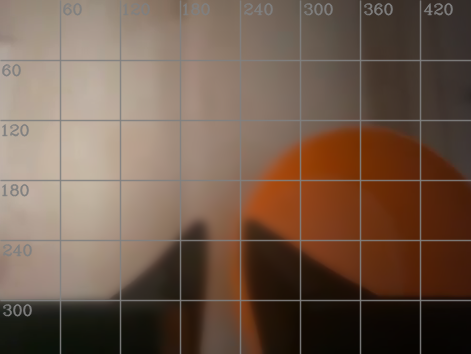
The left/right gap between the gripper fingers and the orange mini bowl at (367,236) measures 7.8 cm to the right.
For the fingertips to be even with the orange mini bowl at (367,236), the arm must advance 4.9 cm.
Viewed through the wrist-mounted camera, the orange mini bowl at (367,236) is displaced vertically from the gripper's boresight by 3.0 cm down.
